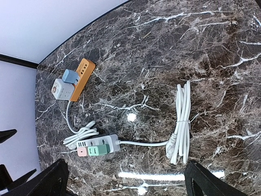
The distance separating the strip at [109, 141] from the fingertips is 28.3 cm.
